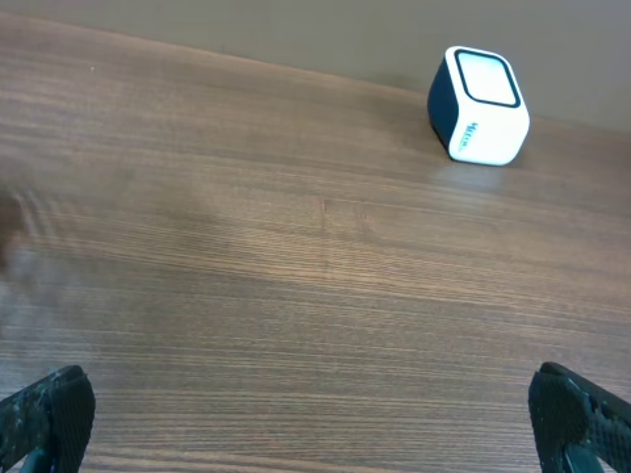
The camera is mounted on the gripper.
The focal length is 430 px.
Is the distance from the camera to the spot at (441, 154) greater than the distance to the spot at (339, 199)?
Yes.

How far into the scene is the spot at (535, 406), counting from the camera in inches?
4

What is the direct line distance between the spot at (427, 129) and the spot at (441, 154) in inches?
2

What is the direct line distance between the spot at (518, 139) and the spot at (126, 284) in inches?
17

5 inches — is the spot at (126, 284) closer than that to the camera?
No.

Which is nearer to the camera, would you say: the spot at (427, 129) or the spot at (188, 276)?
spot at (188, 276)

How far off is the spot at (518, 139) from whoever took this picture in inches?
19

